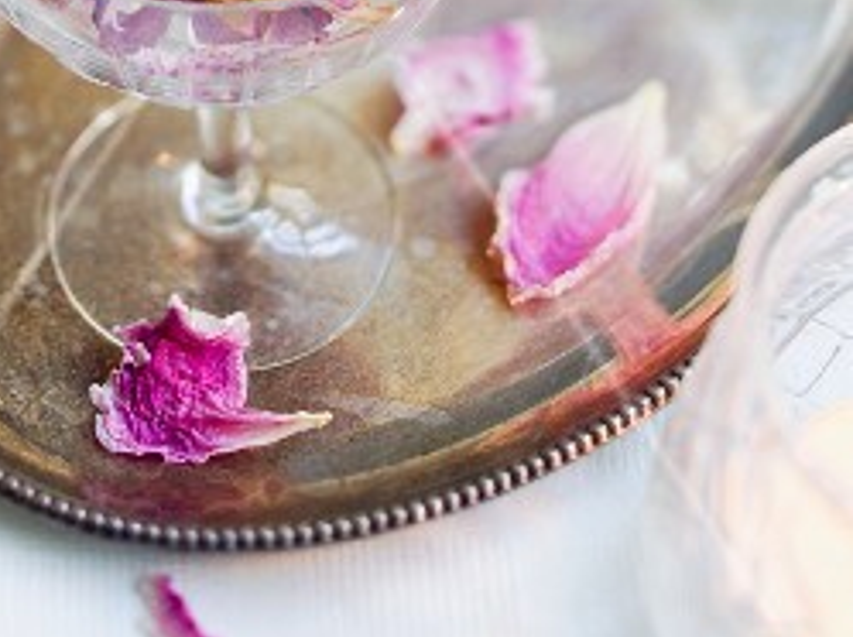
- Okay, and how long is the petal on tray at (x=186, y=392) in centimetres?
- 3.7 cm
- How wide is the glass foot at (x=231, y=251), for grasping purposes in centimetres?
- 5.8 cm
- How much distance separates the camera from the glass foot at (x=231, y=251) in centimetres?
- 64.4 cm
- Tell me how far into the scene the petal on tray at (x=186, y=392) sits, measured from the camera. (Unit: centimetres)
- 61.3 cm
